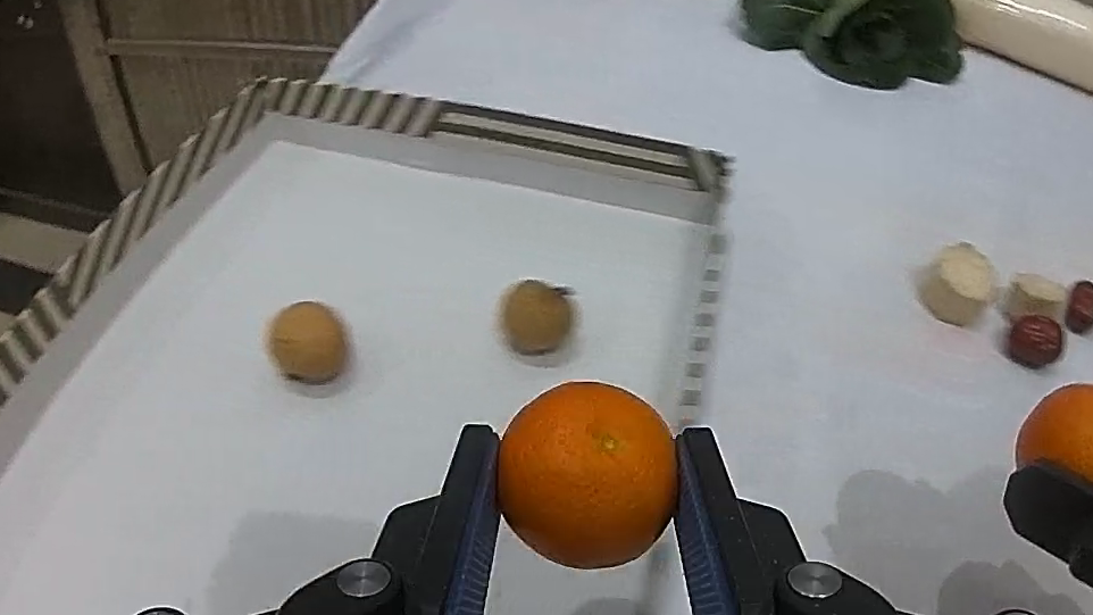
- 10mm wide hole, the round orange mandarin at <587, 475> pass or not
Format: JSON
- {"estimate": false}
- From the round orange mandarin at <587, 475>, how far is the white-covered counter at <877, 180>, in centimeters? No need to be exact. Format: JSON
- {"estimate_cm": 29}
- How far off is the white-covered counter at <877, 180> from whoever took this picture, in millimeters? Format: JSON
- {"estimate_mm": 337}
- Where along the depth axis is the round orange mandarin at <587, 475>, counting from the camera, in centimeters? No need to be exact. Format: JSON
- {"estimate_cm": 10}
